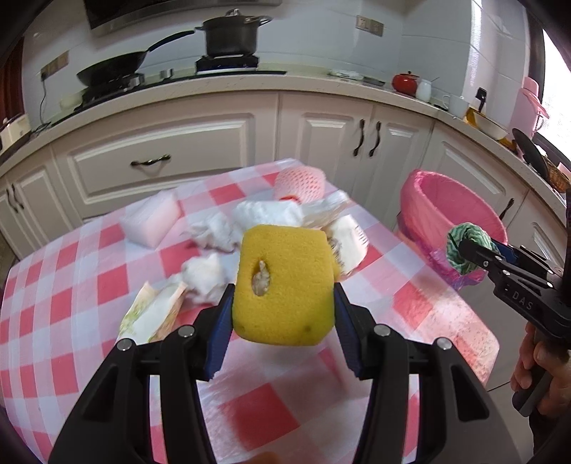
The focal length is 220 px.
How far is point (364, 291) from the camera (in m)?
0.262
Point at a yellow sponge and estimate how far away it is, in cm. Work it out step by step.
Pixel: (294, 313)
Edges: (236, 282), (332, 290)
Apparent span = sqrt((332 - 236)**2 + (290 - 282)**2) = 96 px
True span ~ 5.0 cm
Distance = focal length * true span / apparent span = 220 * 5.0 / 96 = 11.5 cm
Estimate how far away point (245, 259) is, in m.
0.118
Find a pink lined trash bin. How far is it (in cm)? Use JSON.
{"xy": [423, 232], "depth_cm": 31.6}
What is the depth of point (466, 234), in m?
0.164
